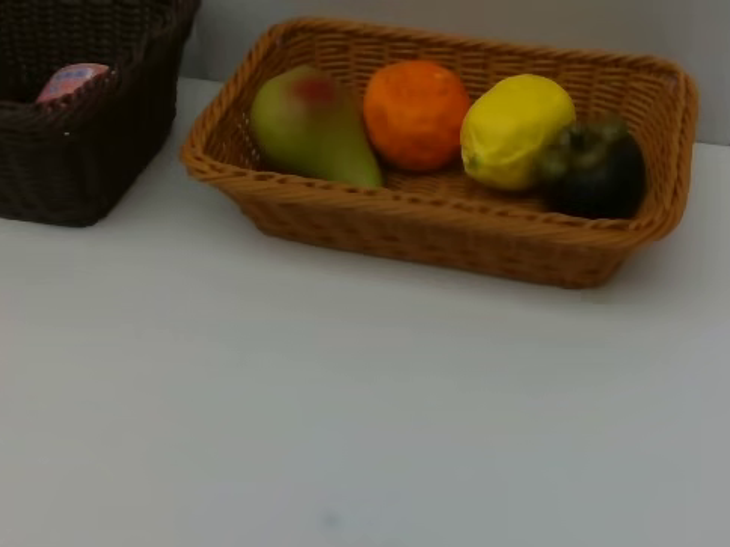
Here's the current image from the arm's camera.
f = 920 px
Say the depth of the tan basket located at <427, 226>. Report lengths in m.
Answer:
about 0.523 m
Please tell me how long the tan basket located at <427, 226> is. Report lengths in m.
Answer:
about 0.296 m
